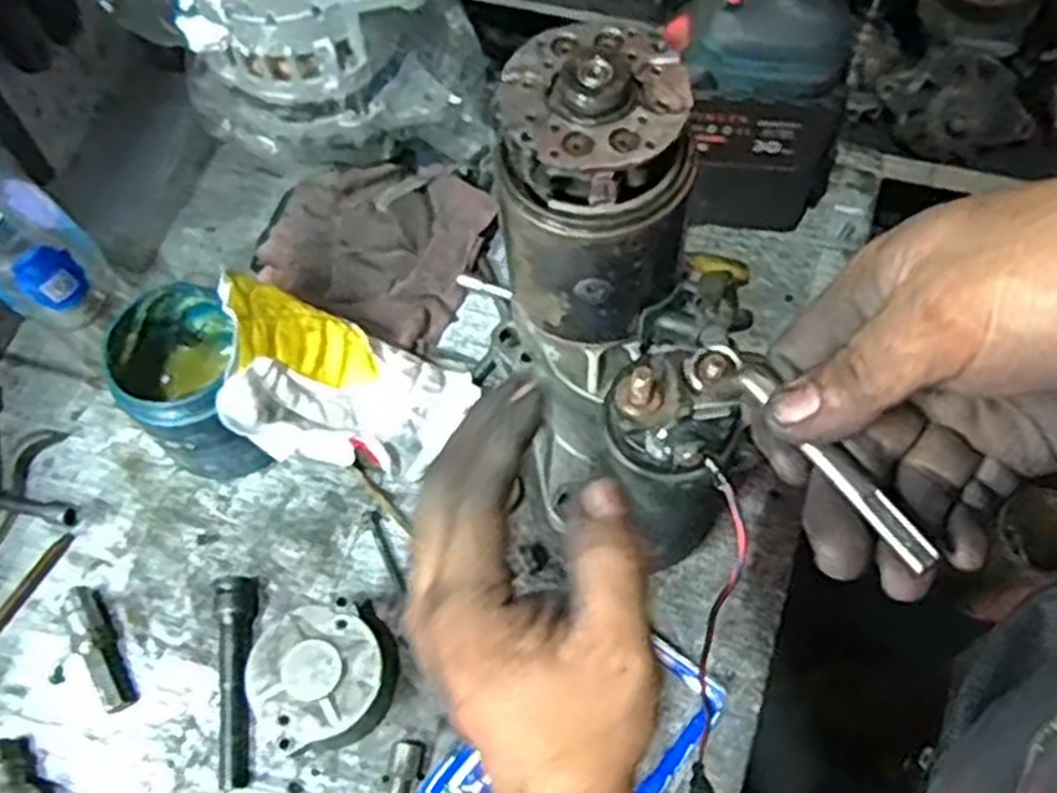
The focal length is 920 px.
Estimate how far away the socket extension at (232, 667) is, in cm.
56.9
